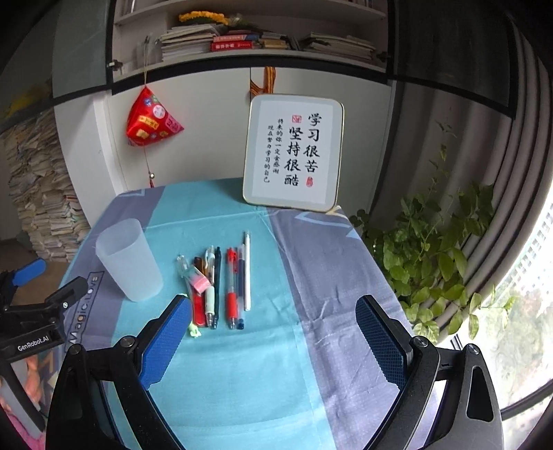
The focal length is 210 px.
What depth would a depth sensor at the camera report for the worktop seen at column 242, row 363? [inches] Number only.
8.0

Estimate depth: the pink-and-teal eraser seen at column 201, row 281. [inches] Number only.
10.1

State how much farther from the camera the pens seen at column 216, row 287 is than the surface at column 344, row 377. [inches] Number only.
3.5

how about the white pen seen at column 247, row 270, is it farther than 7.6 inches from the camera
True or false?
true

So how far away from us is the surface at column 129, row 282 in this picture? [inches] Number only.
8.9

